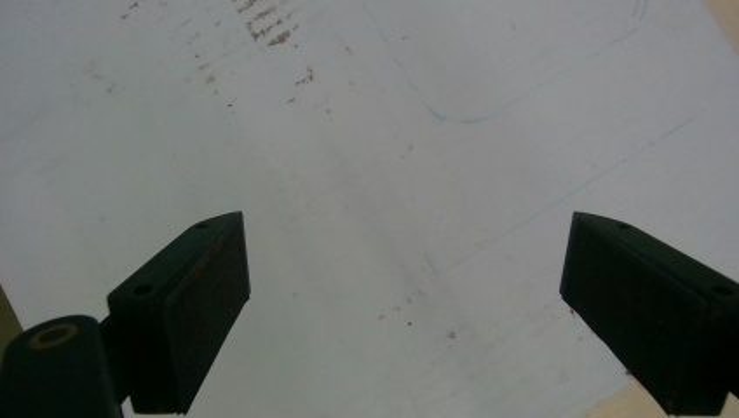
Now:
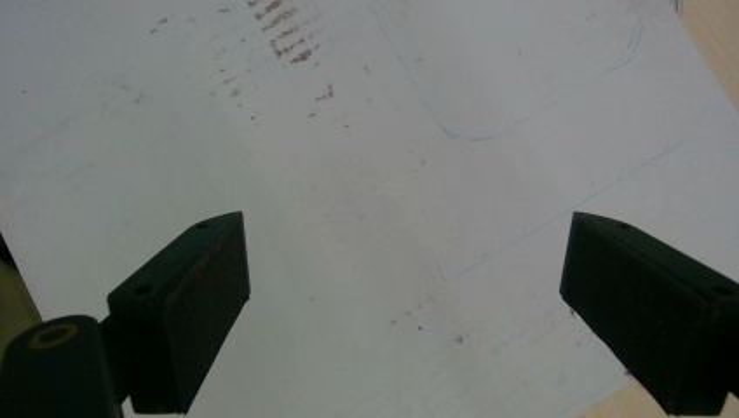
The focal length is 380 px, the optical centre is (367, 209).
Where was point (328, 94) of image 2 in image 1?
[308, 78]
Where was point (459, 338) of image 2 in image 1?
[451, 334]
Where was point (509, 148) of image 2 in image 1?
[503, 130]
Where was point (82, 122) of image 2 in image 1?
[54, 115]
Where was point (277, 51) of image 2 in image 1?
[254, 33]
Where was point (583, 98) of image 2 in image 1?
[583, 74]
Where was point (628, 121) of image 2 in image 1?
[633, 97]
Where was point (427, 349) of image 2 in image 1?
[418, 345]
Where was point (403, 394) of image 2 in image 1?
[393, 393]
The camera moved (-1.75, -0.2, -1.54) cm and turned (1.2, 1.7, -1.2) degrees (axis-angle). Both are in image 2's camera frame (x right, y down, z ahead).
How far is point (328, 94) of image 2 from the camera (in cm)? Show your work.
Same point in image 1: (308, 78)
Lens distortion: small
Corrected for the turn = (308, 78) rotated by (-1.2, -1.7, 1.2) degrees = (300, 85)
Parallax in x = 300 − 328 = -28 px
Pixels from centre = 300 − 367 = -67 px
Depth = (focal length × move right − pixels from centre × move ahead) / parallax = (380 × (-1.75) − (-67) × (-1.54)) / (-28) = (-665 − 103.18) / (-28) = -768.18 / (-28) = 27.4 cm
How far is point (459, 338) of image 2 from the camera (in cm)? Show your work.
Same point in image 1: (451, 334)
Lens distortion: small
Corrected for the turn = (451, 334) rotated by (-1.2, -1.7, 1.2) degrees = (437, 344)
Parallax in x = 437 − 459 = -22 px
Pixels from centre = 437 − 367 = 70 px
Depth = (focal length × move right − pixels from centre × move ahead) / parallax = (380 × (-1.75) − 70 × (-1.54)) / (-22) = (-665 − (-107.8)) / (-22) = -557.2 / (-22) = 25.3 cm
